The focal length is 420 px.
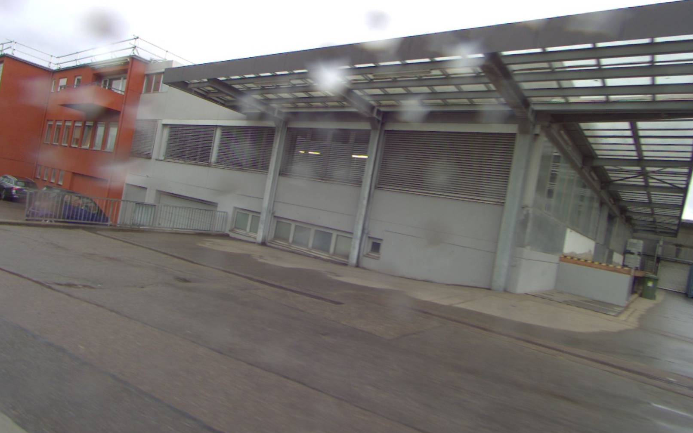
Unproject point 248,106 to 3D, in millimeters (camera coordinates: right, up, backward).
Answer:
(-3555, 3829, -15171)

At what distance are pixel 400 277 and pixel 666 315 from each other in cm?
833

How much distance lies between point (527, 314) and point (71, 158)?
96.3 ft

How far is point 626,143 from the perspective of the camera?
15015mm

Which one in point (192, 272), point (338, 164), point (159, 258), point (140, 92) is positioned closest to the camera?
point (192, 272)

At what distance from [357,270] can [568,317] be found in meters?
5.96

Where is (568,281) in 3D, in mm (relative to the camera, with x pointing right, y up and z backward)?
(7394, -2092, -14646)

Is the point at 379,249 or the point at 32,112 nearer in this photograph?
the point at 379,249

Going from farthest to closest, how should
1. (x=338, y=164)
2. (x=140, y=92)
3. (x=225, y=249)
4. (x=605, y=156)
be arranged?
1. (x=338, y=164)
2. (x=140, y=92)
3. (x=605, y=156)
4. (x=225, y=249)

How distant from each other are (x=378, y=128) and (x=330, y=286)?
21.2 ft

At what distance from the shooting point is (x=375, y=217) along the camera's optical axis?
45.5 ft

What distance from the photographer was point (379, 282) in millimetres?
11118

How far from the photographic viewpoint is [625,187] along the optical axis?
769 inches

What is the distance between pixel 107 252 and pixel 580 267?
46.4ft

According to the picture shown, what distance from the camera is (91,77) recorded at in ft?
88.0

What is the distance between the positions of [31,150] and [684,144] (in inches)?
1515

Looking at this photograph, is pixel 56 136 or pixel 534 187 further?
pixel 56 136

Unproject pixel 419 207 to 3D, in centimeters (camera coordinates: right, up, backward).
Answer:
(220, 26, -1299)

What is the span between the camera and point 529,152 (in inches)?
440

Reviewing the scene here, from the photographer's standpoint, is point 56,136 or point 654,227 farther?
point 654,227

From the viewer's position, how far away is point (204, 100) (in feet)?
54.0

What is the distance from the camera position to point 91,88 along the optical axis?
2682cm

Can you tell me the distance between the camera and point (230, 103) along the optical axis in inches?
670
